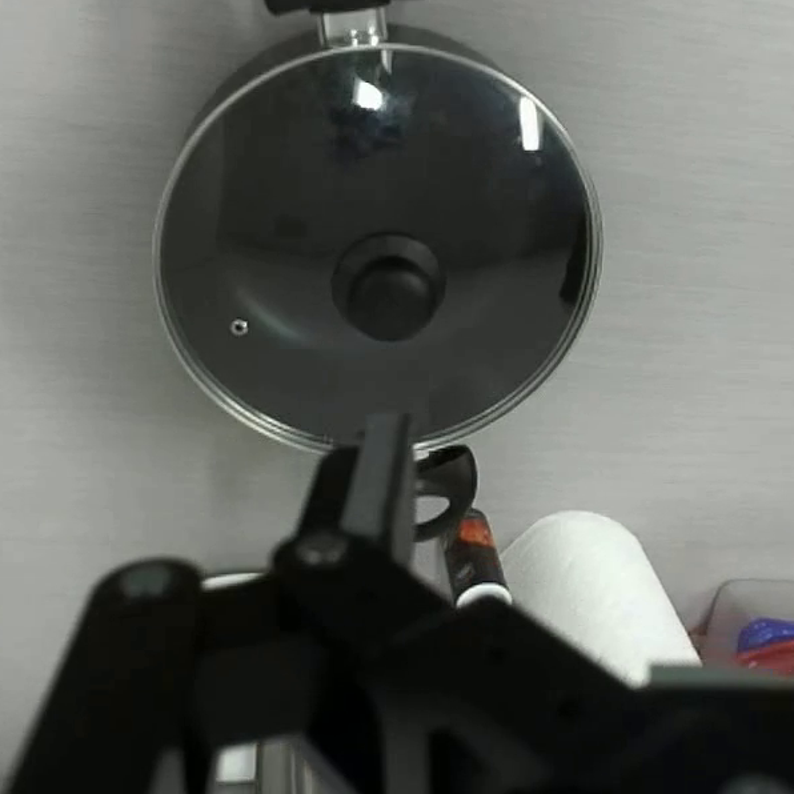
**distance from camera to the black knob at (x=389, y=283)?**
51.8 centimeters from the camera.

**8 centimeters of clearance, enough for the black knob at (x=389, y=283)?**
yes

